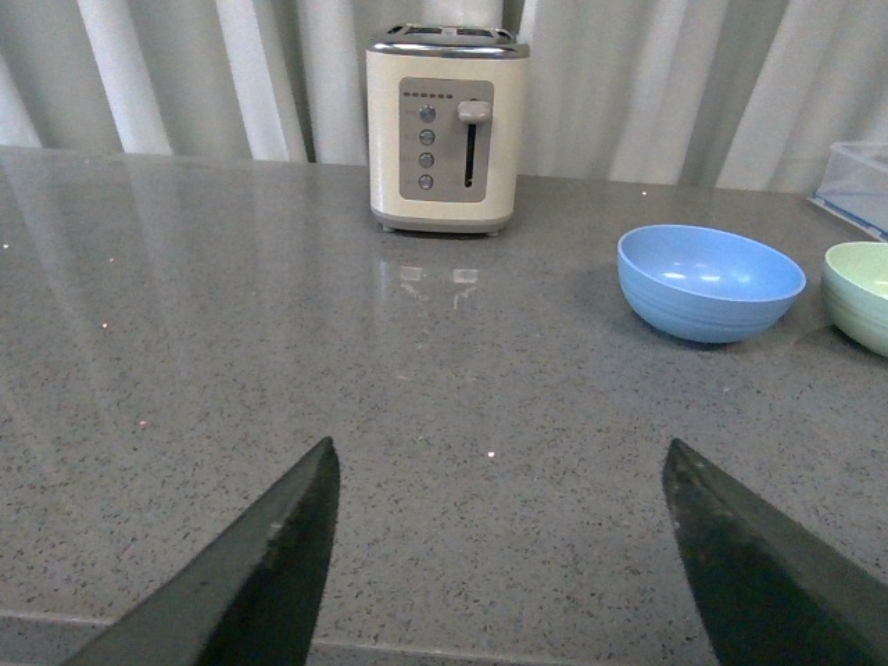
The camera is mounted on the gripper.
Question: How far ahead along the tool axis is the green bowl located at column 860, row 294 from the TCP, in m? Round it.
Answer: 0.27m

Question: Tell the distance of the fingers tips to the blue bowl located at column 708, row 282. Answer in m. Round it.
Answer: 0.44m

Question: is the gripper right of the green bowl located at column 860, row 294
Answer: no

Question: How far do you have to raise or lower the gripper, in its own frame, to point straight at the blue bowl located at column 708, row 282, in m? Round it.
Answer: 0.12m down

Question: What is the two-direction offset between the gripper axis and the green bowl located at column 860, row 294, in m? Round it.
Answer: 0.29m to the right; 0.10m down

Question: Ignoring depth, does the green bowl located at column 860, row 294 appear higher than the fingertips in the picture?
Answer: yes

